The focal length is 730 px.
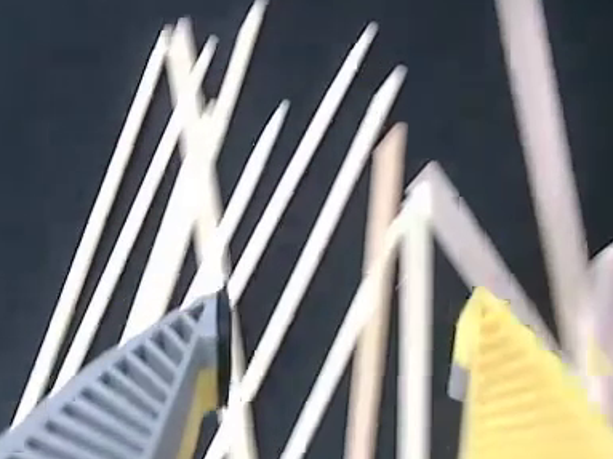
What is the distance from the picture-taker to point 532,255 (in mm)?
274

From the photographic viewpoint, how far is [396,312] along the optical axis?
271mm

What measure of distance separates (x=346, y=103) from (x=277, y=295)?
7.8 cm

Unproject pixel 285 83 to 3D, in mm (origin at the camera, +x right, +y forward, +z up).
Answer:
(-8, 279, 56)

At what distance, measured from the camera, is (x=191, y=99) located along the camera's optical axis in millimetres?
276

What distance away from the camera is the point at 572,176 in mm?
275

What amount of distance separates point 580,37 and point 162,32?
0.522ft

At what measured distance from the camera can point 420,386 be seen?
27.0 cm

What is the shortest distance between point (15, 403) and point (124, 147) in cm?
10.5

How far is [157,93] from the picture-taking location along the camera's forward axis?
0.28 metres

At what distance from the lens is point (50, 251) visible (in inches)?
10.83

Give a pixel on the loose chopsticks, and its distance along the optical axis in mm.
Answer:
(322,223), 271 mm

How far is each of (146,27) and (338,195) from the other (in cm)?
10.1

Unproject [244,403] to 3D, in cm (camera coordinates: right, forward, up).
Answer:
(-2.3, 26.7, -6.3)

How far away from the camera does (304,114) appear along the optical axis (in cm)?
27.8
